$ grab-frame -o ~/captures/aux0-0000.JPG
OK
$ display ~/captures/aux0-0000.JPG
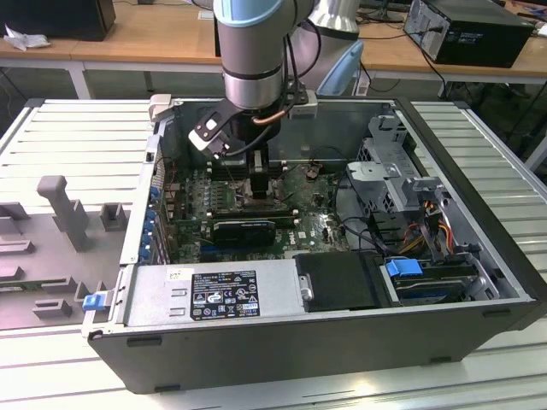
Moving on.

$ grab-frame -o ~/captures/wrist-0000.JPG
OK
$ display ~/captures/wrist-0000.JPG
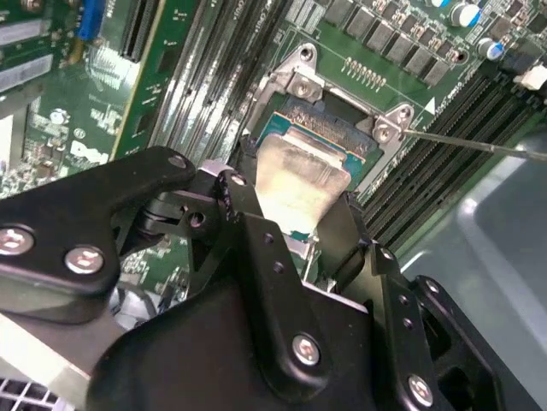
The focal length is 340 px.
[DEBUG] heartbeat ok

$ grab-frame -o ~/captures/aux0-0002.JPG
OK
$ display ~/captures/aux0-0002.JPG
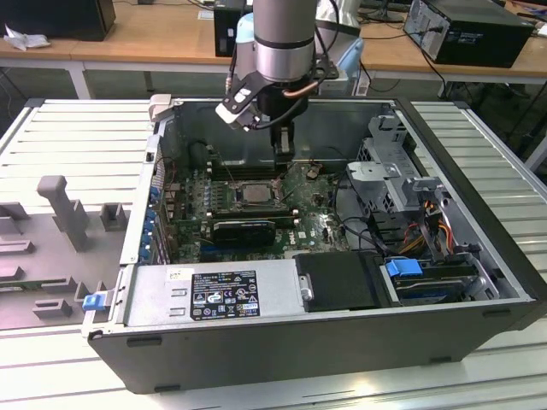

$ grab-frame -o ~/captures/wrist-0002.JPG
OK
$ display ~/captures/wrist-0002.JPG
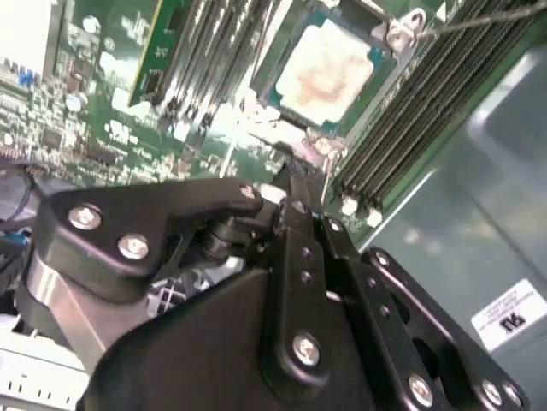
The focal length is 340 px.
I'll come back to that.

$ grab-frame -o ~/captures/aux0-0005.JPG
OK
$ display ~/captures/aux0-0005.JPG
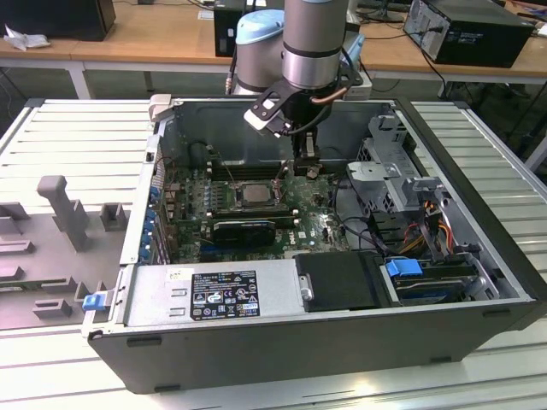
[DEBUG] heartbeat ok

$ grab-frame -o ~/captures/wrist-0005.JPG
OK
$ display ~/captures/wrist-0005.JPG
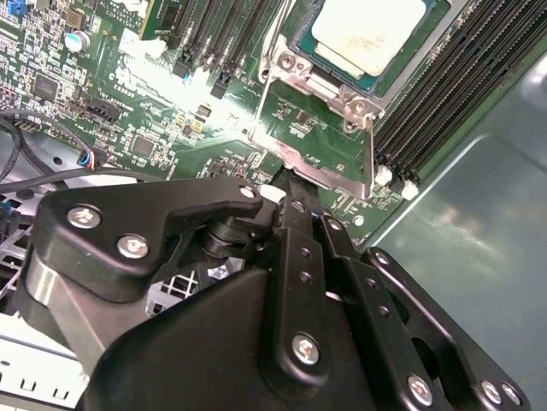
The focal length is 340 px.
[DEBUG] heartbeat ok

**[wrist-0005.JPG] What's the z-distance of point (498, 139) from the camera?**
about 17.9 centimeters

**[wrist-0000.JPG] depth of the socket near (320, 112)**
about 16.1 centimeters

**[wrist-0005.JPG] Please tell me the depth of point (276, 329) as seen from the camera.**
about 6.4 centimeters

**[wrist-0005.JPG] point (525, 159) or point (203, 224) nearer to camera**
point (203, 224)

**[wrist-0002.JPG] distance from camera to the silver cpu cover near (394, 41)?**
about 17.6 centimeters

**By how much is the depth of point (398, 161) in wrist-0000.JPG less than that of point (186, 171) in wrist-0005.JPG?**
3.5 centimeters

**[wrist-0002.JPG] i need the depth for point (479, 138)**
about 19.2 centimeters

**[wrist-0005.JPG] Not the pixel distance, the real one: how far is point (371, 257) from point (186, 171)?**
about 13.6 centimeters

